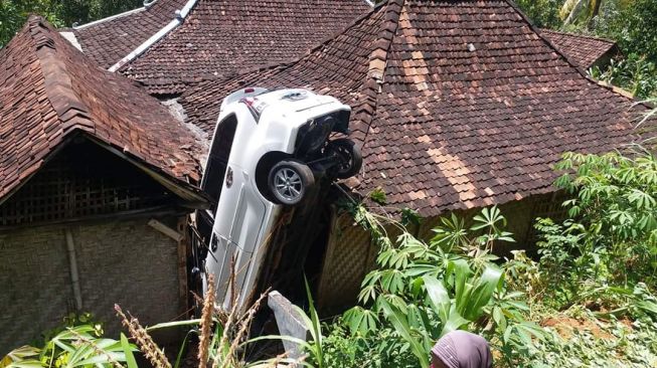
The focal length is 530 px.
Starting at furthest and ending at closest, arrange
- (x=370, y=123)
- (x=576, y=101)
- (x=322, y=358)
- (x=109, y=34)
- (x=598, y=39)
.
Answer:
(x=598, y=39)
(x=109, y=34)
(x=576, y=101)
(x=370, y=123)
(x=322, y=358)

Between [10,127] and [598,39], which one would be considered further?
[598,39]

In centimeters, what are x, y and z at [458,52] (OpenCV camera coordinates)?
(214, -216, 878)

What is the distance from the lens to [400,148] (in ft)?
23.9

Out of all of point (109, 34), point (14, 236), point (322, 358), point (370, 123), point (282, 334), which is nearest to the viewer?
point (322, 358)

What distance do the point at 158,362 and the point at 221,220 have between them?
13.0 ft

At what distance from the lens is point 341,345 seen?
4312mm

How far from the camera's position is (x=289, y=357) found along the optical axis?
3.64 meters

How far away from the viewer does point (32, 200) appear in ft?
16.0

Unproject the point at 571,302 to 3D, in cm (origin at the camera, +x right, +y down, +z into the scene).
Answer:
(261, 127, 572)

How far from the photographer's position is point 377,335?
418 cm

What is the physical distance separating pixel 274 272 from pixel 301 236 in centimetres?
53

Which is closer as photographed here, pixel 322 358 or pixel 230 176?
pixel 322 358

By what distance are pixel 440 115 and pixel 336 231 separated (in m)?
2.70

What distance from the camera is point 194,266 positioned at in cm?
673

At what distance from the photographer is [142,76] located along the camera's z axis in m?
10.5

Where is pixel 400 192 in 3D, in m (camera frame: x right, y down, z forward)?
(0.91, 0.11, 6.69)

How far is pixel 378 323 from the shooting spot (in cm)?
422

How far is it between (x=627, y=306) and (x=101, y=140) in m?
5.21

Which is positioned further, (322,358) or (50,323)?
(50,323)

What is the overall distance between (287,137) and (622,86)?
507 inches

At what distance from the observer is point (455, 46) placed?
8.80 meters

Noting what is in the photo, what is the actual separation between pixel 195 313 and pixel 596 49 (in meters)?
15.5
